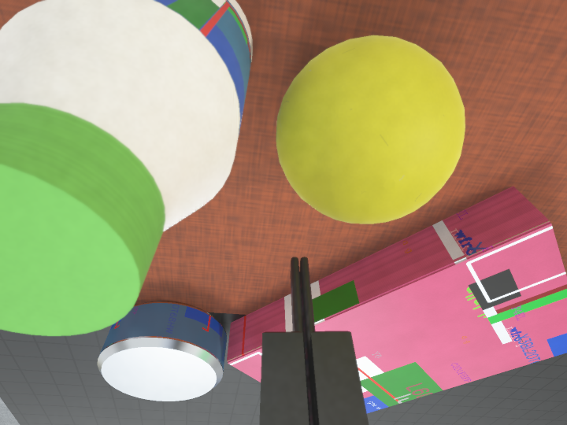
sensor-to-bottle seen at x=87, y=178 distance (cm) = 3.7
the ball seen at x=370, y=130 range from camera (cm) = 9.3
closer to viewer the spot at x=2, y=383 vs the can seen at x=164, y=352 = can seen at x=164, y=352
camera depth of the spot at x=139, y=375 (cm) = 22.8
measured depth of the book seen at x=437, y=304 (cm) = 19.6
est. distance the bottle seen at x=87, y=178 to the ball seen at x=370, y=130 (cm) = 7.5
the spot at x=159, y=219 camera distance (cm) = 4.9
the spot at x=239, y=224 depth value (cm) = 19.4
